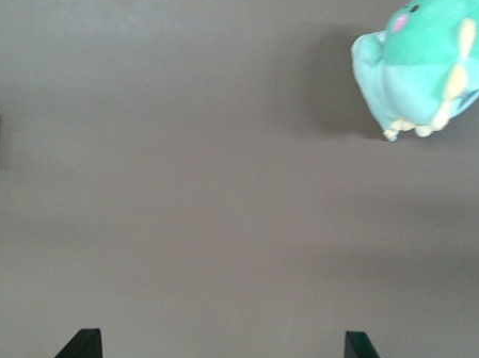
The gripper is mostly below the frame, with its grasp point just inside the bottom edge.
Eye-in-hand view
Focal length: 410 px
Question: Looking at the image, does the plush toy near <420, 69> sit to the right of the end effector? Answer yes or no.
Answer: Yes

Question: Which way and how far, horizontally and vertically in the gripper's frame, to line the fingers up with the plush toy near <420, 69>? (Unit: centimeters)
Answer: Right 16 cm and up 14 cm

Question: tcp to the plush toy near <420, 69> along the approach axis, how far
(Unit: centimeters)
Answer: 22 cm

